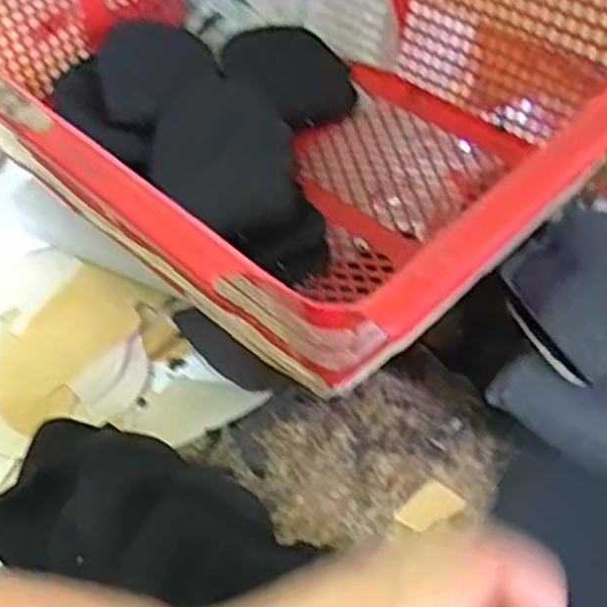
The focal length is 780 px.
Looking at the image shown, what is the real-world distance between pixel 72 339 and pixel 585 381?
0.999 ft

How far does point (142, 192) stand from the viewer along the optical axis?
384mm

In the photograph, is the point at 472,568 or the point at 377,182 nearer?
the point at 472,568

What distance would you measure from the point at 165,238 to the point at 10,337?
0.17m

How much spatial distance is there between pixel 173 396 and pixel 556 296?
235 mm

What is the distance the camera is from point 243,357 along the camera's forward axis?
0.50 meters

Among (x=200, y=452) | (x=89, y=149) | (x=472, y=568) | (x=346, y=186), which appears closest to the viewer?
(x=472, y=568)

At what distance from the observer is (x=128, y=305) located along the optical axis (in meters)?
0.51

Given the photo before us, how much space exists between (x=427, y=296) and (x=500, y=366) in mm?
152

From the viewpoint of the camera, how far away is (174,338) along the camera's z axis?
1.704 feet

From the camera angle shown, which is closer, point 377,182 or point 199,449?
point 199,449

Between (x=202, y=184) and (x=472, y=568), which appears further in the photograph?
(x=202, y=184)

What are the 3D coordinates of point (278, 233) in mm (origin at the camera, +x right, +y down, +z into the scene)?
(-15, -35, 430)

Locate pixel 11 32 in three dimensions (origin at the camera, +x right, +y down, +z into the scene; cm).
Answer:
(-19.1, -17.2, 52.5)

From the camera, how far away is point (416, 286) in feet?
0.95

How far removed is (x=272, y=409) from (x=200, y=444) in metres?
0.05

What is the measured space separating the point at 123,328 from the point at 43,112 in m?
0.17

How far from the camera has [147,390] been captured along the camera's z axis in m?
0.50

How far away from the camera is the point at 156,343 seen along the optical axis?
516 mm

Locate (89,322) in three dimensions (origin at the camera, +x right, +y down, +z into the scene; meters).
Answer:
(-0.141, 0.014, 0.504)

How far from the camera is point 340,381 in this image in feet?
1.21

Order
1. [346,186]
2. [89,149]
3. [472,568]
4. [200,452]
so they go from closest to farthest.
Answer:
[472,568], [89,149], [200,452], [346,186]

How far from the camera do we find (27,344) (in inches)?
19.52
